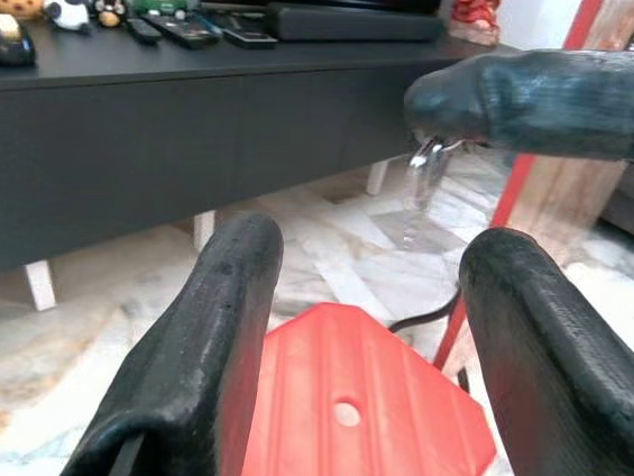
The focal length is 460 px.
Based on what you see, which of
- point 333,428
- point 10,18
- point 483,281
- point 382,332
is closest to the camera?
point 483,281

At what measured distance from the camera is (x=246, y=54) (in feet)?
3.289

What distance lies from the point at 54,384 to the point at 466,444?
0.803 metres

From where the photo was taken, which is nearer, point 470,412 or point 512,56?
point 512,56

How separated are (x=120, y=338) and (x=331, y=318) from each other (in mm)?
638

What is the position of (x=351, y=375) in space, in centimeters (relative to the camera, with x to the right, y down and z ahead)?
(3.9, 15.6, 51.2)

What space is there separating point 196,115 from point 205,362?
3.021 ft

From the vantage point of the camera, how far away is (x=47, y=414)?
859 mm

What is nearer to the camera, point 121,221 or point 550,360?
point 550,360

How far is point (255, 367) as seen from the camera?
0.083 m

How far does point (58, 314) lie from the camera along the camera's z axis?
3.389ft

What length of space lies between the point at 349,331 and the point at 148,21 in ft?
2.802

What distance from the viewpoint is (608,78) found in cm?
11.5

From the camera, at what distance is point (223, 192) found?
1.074 meters

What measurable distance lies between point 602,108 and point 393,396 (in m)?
0.436

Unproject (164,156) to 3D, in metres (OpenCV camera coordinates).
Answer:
(-0.305, -0.163, 0.914)

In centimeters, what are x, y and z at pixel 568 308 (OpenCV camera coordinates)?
(3.8, 1.1, 6.7)

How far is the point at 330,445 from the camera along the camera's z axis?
44.0cm

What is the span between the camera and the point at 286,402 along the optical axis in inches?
18.48

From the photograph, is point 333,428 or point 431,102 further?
point 333,428

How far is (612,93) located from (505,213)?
0.455 meters

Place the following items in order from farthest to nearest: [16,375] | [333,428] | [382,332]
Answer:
[16,375] → [382,332] → [333,428]

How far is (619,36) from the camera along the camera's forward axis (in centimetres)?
50.8
